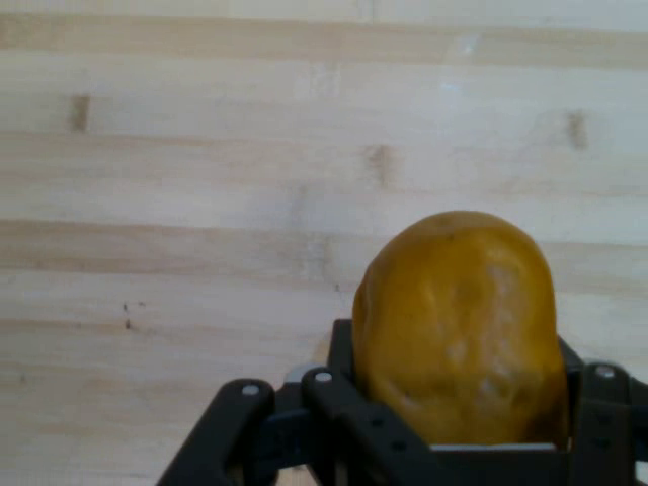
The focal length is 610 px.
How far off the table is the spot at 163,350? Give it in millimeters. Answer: 0
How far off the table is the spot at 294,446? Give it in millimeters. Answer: 129
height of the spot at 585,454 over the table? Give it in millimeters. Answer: 162
